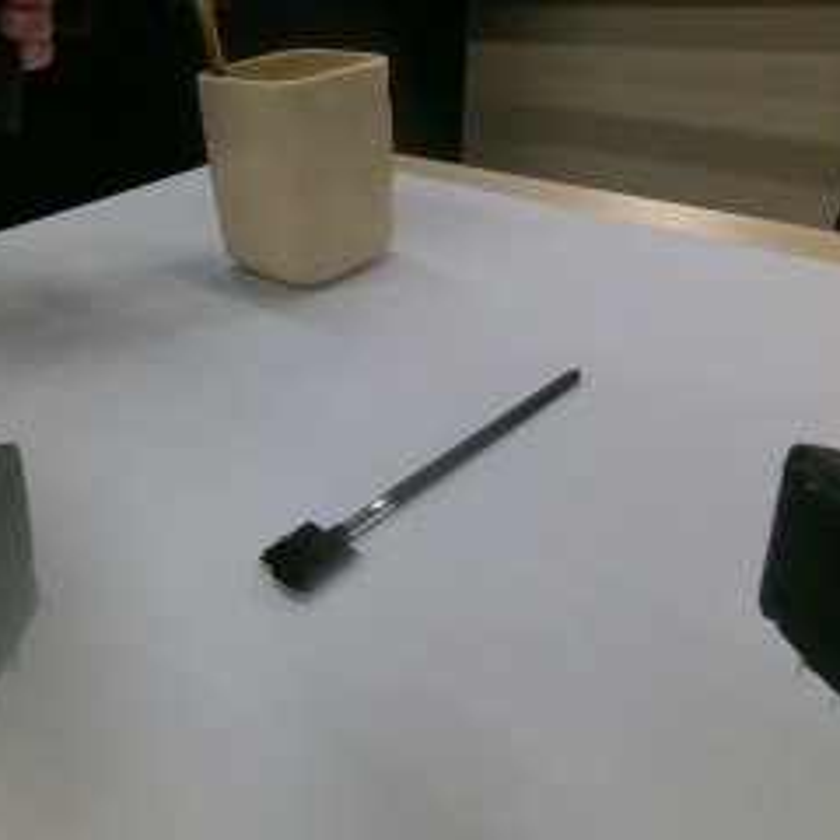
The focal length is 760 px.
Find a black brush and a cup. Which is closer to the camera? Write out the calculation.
Black brush: at (428, 474), depth ≈ 27.5 cm
Cup: at (299, 166), depth ≈ 38.0 cm
Depths: 27.5 < 38.0
Answer: black brush
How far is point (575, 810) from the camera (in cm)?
17.1
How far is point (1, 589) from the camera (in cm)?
8.1
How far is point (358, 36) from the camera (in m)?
1.192
